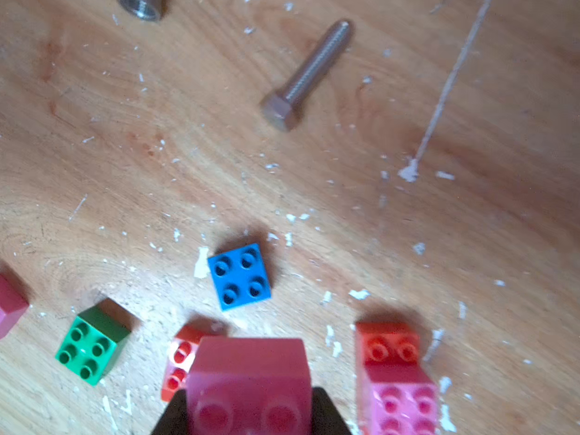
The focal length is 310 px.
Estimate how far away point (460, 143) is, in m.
0.188
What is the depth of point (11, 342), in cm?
22.4
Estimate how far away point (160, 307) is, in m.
0.211
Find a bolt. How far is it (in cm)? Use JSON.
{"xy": [282, 101], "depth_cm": 17.9}
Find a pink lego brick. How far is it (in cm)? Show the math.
Pixel: (248, 390)
Edge pixels: (189, 418), (310, 421)
Size in the image = √((310 - 189)² + (421 - 418)²) = 121 px
Physical size ≈ 2.8 cm
Distance = focal length × physical size / size in the image = 310 × 2.8 / 121 = 7.2 cm
